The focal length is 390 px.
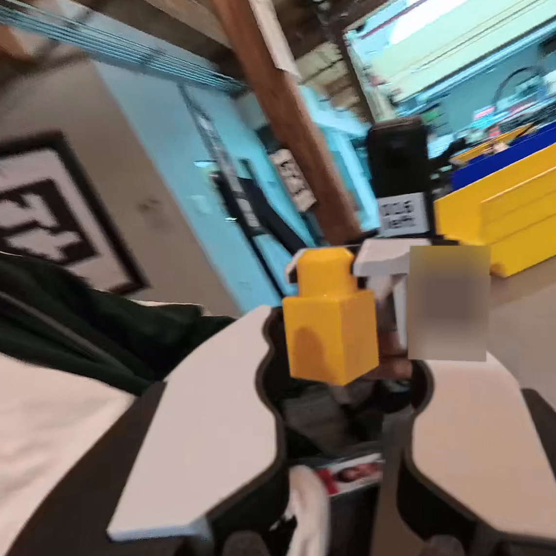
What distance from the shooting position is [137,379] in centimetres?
39.6

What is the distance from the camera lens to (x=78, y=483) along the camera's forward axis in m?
0.072

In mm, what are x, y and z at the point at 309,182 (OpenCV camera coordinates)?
(179, -445, 2003)

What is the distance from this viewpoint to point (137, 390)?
39.3cm

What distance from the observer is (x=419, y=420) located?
0.249 ft

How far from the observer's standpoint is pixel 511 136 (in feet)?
4.017

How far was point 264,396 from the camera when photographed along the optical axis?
0.289ft

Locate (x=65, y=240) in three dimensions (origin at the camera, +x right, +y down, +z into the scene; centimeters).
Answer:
(-38.2, -5.5, 83.3)

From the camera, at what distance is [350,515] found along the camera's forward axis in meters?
0.278

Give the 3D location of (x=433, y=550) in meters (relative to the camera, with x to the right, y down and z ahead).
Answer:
(0.023, 0.041, 0.051)

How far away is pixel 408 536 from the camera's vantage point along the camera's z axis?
7.52 inches

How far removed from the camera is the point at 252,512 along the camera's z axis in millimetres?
66
